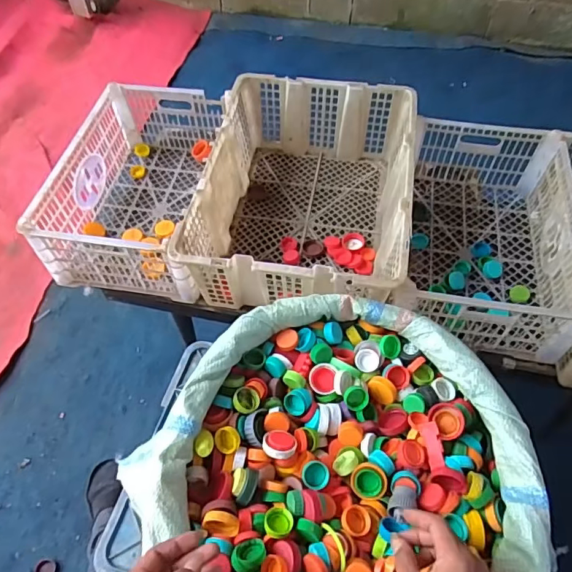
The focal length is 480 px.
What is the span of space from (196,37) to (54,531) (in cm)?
204.9

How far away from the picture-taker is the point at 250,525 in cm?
52.6

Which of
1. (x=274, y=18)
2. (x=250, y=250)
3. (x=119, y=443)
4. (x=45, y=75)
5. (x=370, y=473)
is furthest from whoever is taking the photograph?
(x=274, y=18)

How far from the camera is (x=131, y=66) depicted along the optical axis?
6.649ft

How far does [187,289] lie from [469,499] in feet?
1.751

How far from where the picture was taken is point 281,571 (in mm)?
487

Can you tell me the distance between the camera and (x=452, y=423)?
56.8cm

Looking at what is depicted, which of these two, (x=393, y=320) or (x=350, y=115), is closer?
(x=393, y=320)

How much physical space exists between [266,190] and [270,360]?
1.560 feet

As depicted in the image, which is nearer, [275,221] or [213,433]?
[213,433]

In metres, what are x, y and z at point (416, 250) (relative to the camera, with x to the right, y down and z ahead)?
(0.247, -0.067, 0.902)

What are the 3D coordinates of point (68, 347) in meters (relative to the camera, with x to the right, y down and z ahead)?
(-0.607, 0.172, 1.326)

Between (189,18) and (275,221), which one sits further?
(189,18)

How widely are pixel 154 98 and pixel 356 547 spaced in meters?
0.889

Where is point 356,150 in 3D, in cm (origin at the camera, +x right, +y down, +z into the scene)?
(15.2, -29.5, 103.1)

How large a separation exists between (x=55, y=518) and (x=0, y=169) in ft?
4.142

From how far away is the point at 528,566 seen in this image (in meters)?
0.466

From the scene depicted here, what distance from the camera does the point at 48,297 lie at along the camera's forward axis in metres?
1.449

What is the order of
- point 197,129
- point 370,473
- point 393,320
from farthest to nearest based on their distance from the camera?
point 197,129 > point 393,320 > point 370,473

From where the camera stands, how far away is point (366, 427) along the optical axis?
0.600 m

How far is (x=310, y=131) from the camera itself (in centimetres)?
102.2

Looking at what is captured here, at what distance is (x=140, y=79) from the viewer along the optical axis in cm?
197.9

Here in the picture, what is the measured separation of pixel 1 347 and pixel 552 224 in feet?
4.650
